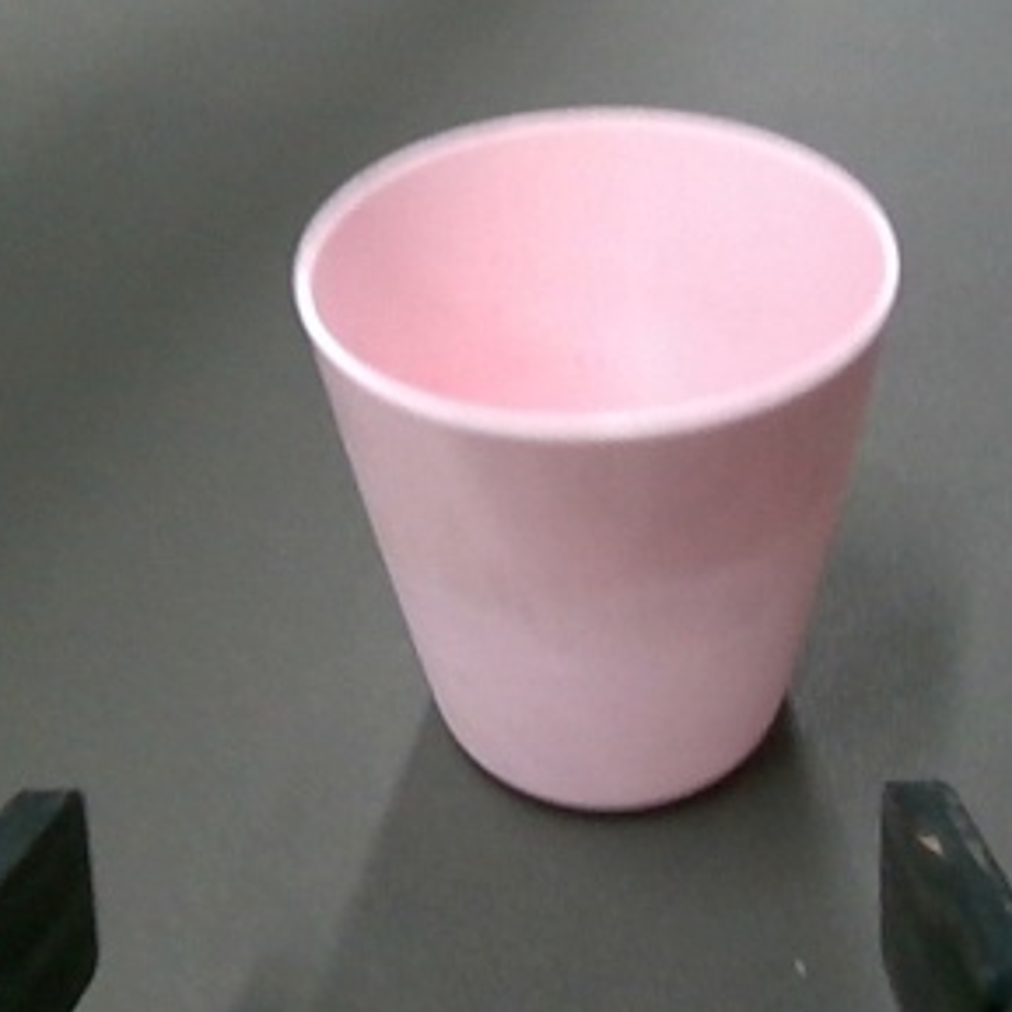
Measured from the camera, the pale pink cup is 0.215 m away.
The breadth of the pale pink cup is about 0.067 m.
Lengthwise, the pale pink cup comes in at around 0.099 m.
